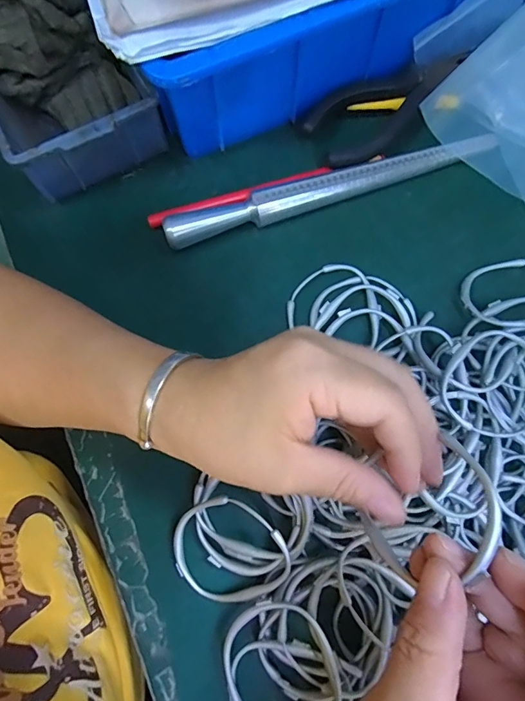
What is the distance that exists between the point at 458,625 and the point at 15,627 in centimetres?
17.9

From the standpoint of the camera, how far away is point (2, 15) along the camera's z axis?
24.4cm

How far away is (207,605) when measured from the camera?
0.251 meters

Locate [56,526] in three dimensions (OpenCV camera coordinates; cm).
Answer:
(-10.5, 9.0, 21.9)

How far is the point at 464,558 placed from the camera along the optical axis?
15.8cm

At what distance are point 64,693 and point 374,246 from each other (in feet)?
0.957

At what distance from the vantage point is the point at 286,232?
0.292 m

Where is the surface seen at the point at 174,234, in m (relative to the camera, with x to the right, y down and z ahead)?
(-0.056, -0.074, 0.273)

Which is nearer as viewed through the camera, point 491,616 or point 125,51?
point 491,616

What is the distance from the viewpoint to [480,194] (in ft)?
0.984

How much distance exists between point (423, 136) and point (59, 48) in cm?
24.4

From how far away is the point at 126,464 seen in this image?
0.869 feet

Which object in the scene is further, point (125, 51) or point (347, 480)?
point (125, 51)

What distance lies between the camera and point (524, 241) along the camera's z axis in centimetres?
29.9

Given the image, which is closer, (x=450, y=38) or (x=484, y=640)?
(x=484, y=640)

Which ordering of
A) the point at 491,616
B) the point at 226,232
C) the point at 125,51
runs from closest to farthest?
the point at 491,616 → the point at 125,51 → the point at 226,232

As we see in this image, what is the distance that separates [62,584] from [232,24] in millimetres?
296

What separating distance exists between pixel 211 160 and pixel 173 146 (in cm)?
2.8

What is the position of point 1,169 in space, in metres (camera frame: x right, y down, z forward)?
(-0.175, -0.121, 0.287)

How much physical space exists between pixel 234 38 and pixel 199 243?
0.376 feet

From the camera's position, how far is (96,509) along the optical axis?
0.257m

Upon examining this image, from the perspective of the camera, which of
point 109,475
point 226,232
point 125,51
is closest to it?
point 125,51

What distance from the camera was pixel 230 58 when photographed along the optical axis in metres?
0.227
